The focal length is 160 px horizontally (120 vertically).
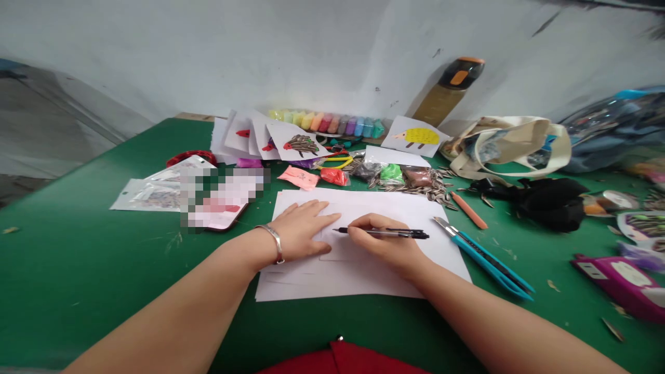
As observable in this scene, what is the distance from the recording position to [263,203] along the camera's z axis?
0.984 ft

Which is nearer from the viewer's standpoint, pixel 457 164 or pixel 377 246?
pixel 377 246

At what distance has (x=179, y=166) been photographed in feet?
1.071

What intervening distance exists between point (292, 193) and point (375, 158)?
0.224 meters

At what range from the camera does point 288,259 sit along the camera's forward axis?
0.179 meters

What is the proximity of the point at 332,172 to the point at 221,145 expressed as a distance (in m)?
0.216

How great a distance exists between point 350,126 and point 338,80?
143 mm

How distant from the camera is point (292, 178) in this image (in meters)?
0.337

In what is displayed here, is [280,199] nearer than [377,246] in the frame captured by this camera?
No

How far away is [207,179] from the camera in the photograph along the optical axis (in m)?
0.340

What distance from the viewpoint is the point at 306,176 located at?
347mm

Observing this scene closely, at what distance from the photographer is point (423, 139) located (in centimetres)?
43.0

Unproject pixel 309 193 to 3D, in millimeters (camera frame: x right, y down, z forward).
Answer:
(-43, 18, 321)

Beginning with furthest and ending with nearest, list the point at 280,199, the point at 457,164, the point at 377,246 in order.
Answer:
the point at 457,164
the point at 280,199
the point at 377,246

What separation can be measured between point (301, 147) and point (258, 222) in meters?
0.220

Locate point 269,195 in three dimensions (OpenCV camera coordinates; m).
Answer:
(-0.120, 0.022, 0.314)

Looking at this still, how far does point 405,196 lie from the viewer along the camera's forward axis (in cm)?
33.9

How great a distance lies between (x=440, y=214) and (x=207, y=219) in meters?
0.419

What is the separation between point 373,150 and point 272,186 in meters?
0.286

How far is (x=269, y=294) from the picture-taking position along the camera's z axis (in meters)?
0.206

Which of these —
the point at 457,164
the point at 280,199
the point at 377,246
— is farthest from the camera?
the point at 457,164

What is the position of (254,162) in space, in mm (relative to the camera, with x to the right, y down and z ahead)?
(-165, -70, 348)
